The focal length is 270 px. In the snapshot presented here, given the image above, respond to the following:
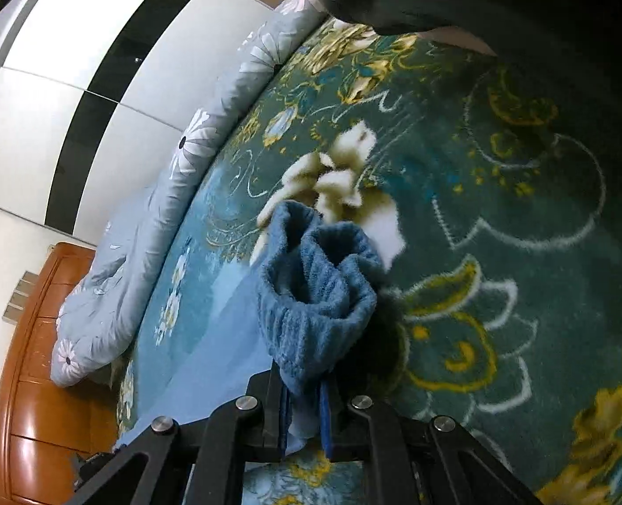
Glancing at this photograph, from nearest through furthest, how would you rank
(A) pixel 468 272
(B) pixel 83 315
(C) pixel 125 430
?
1. (A) pixel 468 272
2. (C) pixel 125 430
3. (B) pixel 83 315

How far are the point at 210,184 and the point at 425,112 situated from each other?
0.440 m

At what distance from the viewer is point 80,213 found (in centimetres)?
140.7

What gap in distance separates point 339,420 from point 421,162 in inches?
5.26

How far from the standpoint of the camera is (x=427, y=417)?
0.297 feet

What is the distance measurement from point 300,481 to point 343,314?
0.120 metres

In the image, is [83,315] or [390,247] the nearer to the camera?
[390,247]

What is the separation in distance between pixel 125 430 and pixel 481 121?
103.1 centimetres

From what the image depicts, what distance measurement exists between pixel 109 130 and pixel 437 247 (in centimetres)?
192.9

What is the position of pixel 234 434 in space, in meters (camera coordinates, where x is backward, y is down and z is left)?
(-0.056, 0.046, 0.020)

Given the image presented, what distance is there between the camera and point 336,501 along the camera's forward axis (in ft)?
0.322

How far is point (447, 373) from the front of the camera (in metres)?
0.092

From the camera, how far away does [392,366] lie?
0.366 feet

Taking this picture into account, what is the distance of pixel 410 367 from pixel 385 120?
0.160 metres

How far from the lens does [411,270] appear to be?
0.122 m

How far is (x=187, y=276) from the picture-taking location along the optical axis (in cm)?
41.1

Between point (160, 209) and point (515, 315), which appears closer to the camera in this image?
point (515, 315)

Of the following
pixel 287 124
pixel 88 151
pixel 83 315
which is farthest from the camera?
pixel 88 151

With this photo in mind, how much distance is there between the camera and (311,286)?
10.5 centimetres

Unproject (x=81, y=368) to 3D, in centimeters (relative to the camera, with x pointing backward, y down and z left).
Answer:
(-63.2, 38.8, 81.5)

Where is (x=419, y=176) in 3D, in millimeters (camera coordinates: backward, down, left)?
(-137, -43, -59)

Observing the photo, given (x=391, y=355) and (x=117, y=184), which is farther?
(x=117, y=184)

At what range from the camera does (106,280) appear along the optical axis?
33.65 inches
